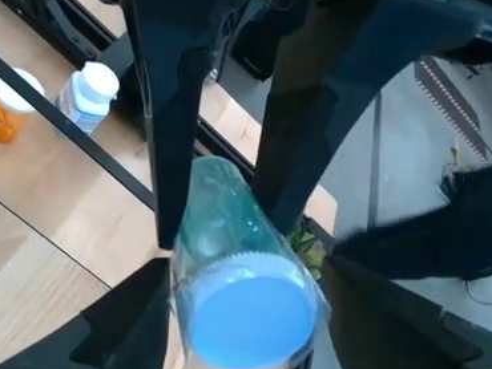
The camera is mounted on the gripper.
The depth of the white bottle cap at 96,77 is 430mm.
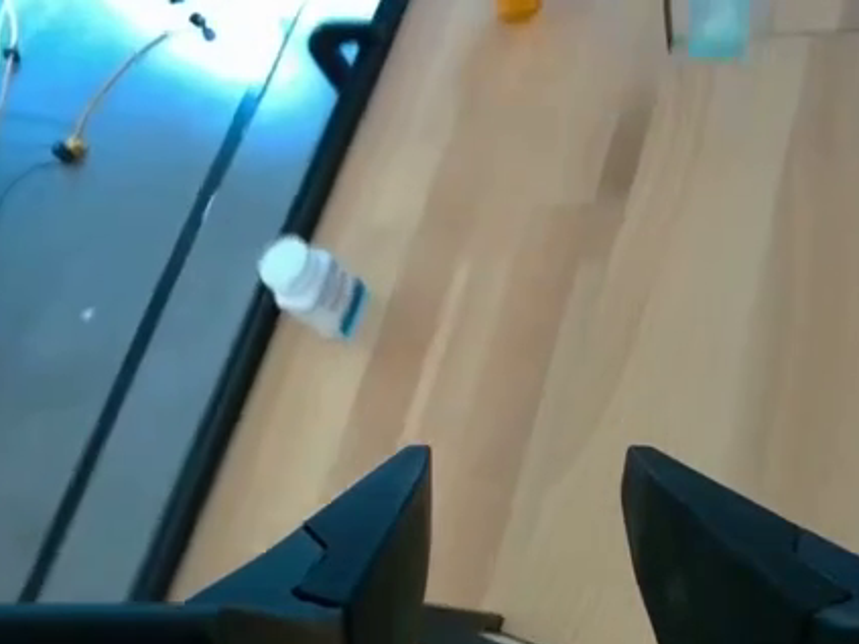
The depth of the white bottle at 319,293 is 467mm.
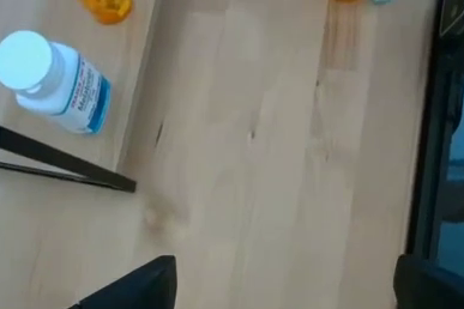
The depth of the white bottle cap at 24,49 is 244mm.
